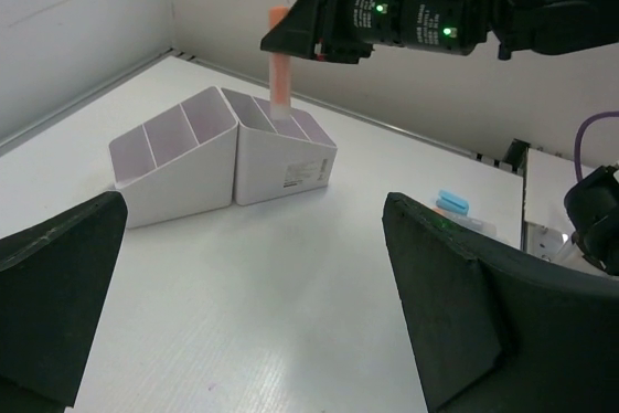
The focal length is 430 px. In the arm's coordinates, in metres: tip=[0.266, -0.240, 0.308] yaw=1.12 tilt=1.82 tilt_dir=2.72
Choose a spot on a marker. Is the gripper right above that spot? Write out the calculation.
Marker: at (280, 76)
Going straight down, the gripper lands: below the image
Error right in the image ≈ 0.024 m
Error up in the image ≈ 0.293 m
Image right, in the arm's axes = (cos(yaw), sin(yaw)) = (cos(1.12), sin(1.12)) = (0.436, 0.900)
Image up, in the arm's axes = (-sin(yaw), cos(yaw)) = (-0.900, 0.436)
Move = error right × image right + error up × image up = 0.024 × (0.436, 0.900) + 0.293 × (-0.900, 0.436) = (-0.253, 0.149) m
Target = tip + move = (0.266, -0.240) + (-0.253, 0.149) = (0.013, -0.091) m
Distance to move = √((-0.253)² + 0.149²) = 0.294 m
Lined up (within 0.02 m)? 0.294 ≥ 0.02, so no
